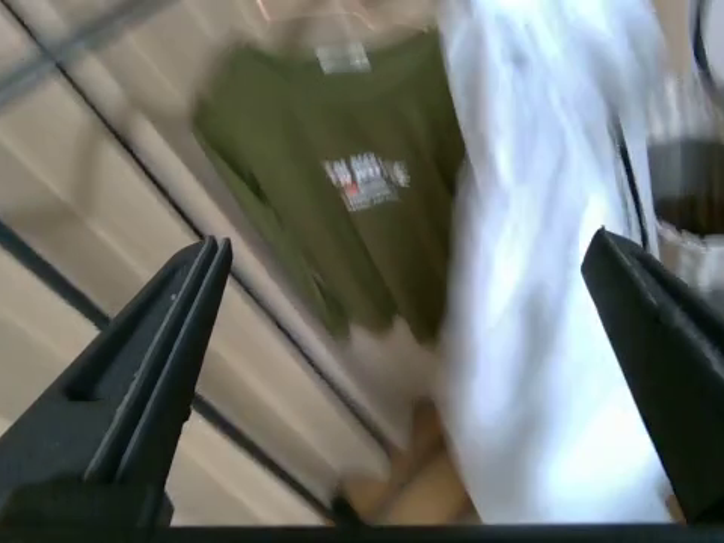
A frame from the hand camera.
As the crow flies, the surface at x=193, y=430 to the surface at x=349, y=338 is 35.6 cm.
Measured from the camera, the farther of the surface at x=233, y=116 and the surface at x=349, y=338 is the surface at x=349, y=338.
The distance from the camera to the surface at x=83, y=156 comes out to 68.9 cm.
